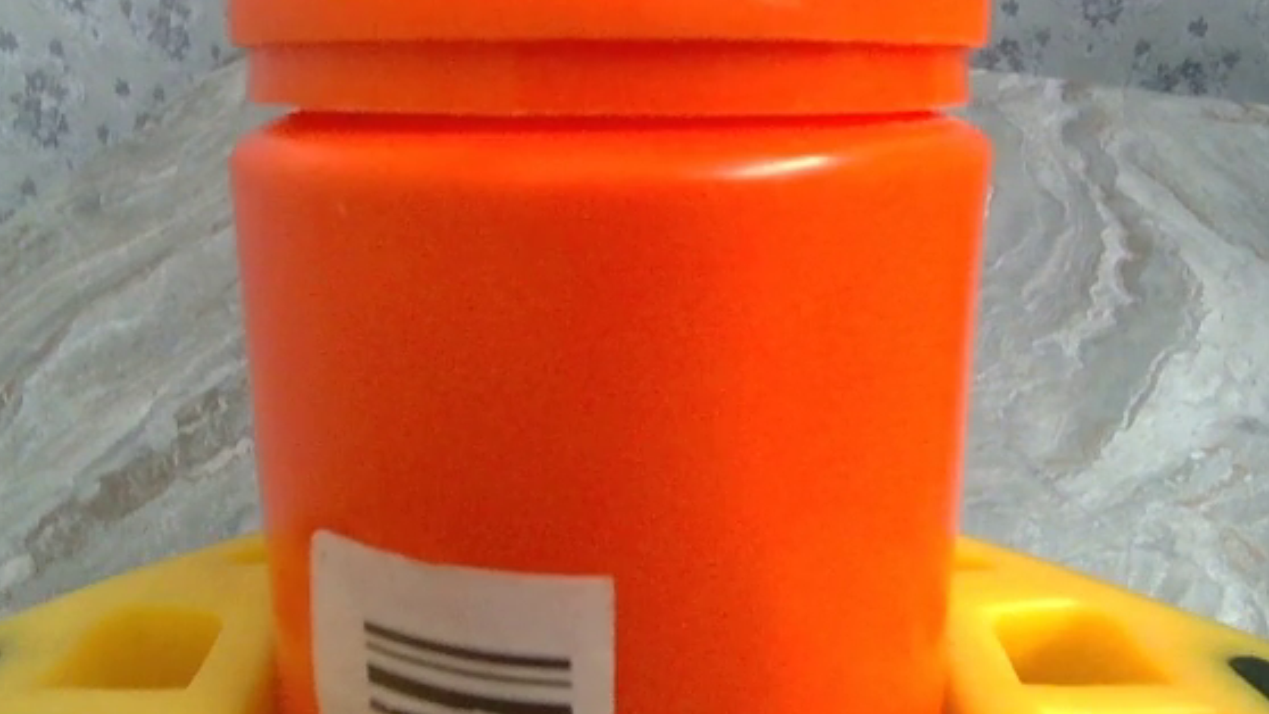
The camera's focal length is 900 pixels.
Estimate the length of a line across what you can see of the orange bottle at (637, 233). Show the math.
True size ≈ 4.4 cm
Opposite edges: (239, 233), (979, 233)
Apparent size = 979 − 239 = 740 px
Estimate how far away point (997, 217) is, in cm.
46.9
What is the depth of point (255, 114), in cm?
59.2
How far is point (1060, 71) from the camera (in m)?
0.63
